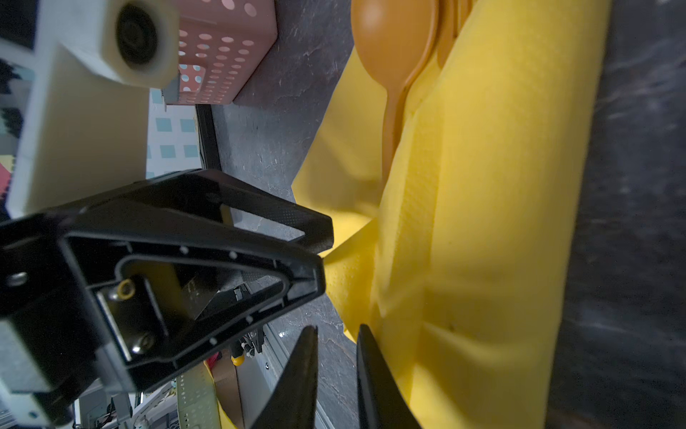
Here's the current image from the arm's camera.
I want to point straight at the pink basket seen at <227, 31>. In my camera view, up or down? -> up
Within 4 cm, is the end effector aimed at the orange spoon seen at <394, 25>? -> no
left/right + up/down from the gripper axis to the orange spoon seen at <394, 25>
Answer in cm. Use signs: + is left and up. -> (-2.3, 10.4)
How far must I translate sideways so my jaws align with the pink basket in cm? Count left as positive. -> 7.8
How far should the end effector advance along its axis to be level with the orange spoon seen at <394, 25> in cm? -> 4.9
